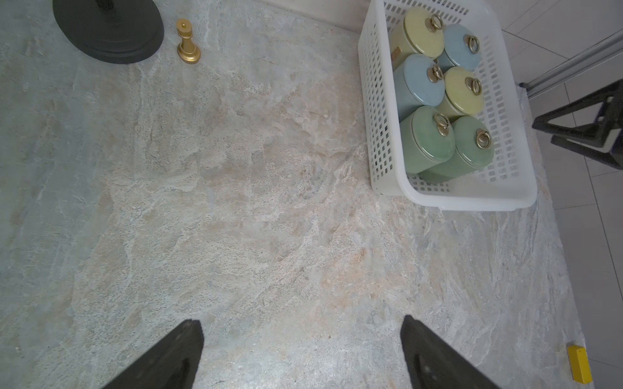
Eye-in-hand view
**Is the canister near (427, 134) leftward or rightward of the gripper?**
Right.

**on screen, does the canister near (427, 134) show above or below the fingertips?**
Above.

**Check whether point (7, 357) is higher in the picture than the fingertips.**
No.

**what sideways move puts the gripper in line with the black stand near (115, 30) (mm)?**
Left 228 mm.

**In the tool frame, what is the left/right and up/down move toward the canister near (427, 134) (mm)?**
Right 170 mm, then up 31 mm.

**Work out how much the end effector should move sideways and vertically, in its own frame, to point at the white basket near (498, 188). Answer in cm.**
Right 33.8 cm, then down 6.2 cm.

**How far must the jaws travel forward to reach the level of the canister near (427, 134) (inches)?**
9.6 in.

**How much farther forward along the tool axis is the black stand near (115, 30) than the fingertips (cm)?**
26.2 cm.

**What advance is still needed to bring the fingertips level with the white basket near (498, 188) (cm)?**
28.4 cm.

